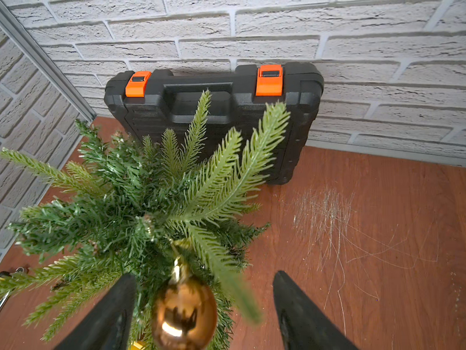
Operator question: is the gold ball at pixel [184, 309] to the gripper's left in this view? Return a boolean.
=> True
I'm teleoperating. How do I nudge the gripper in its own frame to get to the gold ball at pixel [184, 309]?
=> Left 13 mm, down 32 mm, forward 7 mm
